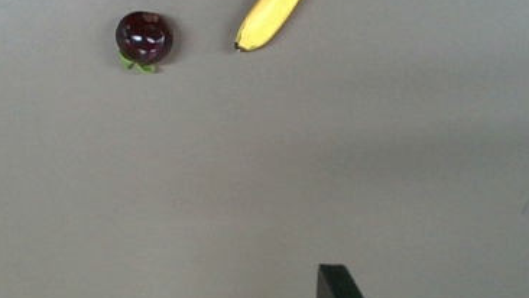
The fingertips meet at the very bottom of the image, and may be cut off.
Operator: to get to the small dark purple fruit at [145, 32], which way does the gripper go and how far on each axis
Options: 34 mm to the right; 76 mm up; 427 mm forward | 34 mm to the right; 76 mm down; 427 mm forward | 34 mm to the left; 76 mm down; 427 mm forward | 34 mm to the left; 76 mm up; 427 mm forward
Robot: 34 mm to the left; 76 mm up; 427 mm forward
